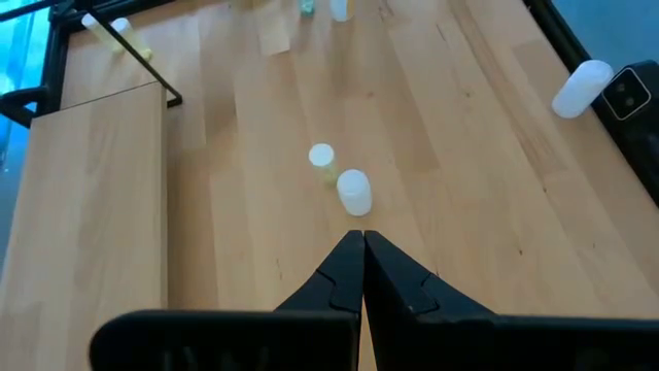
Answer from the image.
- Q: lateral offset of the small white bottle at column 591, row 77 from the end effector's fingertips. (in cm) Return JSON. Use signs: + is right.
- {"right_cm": 25.2}
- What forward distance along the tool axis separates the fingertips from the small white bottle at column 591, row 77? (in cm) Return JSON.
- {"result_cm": 25.7}
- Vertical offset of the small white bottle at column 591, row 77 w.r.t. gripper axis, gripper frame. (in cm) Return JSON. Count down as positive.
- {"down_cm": -4.7}
